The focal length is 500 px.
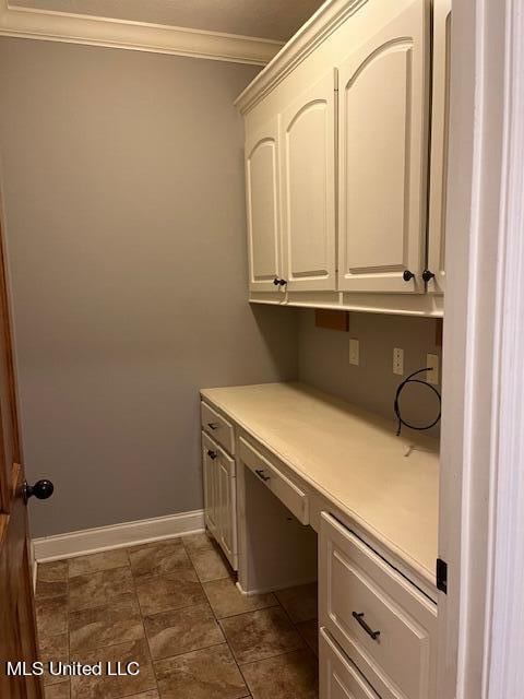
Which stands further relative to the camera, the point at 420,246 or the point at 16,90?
the point at 16,90

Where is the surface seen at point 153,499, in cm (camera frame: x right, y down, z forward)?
(-62, 85, 283)

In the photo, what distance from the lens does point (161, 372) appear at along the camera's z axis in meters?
2.76

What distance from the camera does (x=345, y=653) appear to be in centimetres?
131

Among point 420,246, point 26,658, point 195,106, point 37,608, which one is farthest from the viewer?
point 195,106

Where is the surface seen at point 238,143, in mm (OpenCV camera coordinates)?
(-129, -1132, 2748)

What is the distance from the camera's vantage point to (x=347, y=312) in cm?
236

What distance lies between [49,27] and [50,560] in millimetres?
2643

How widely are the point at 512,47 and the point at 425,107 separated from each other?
0.78m

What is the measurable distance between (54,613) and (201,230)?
1984 mm

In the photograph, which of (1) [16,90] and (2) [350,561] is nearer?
(2) [350,561]

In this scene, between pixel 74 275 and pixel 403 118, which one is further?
pixel 74 275

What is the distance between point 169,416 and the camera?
2.80 meters

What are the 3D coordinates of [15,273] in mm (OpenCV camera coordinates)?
(-1202, -371, 2439)

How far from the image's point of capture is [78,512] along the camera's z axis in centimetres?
268

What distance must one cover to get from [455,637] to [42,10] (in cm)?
283

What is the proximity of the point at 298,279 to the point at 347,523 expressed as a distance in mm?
1140

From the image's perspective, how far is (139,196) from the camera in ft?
8.55

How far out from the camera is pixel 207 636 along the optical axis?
205 cm

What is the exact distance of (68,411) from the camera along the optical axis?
2.60m

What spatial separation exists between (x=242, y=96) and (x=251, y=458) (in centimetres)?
180

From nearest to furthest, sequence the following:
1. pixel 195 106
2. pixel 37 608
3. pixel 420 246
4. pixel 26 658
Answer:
pixel 26 658, pixel 420 246, pixel 37 608, pixel 195 106

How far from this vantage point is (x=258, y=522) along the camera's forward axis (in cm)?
227
